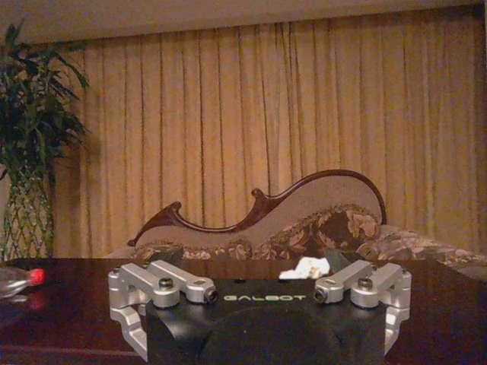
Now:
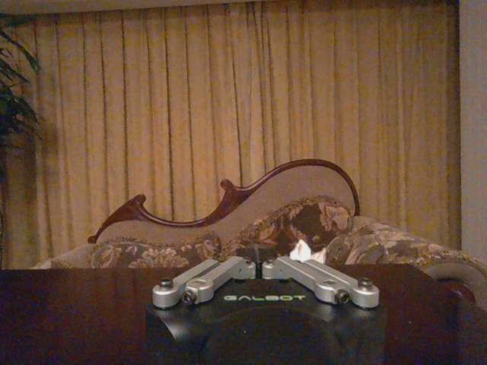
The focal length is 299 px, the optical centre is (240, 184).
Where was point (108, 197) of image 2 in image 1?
[144, 204]
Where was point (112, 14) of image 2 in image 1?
[152, 37]
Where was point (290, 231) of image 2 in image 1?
[319, 237]
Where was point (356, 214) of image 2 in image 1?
[383, 222]
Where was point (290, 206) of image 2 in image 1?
[318, 213]
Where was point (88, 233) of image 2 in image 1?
[126, 238]
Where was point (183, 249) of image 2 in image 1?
[216, 252]
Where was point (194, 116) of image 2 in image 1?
[225, 129]
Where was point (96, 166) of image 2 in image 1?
[134, 176]
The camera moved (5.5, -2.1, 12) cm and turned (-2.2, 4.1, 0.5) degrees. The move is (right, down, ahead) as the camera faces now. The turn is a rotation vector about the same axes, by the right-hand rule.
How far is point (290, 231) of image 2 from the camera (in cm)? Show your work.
Same point in image 1: (319, 237)
Lens distortion: small
With the camera's turn undone = (319, 237) rotated by (2.2, -4.1, -0.5) degrees = (296, 224)
Disparity in y = 224 - 231 = -7 px, too small to triangulate
Depth ~ 157.0 cm
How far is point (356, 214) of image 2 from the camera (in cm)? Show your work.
Same point in image 1: (383, 222)
Lens distortion: small
With the camera's turn undone = (383, 222) rotated by (2.2, -4.1, -0.5) degrees = (357, 208)
Disparity in y = 208 - 214 = -6 px, too small to triangulate
Depth ~ 181.1 cm
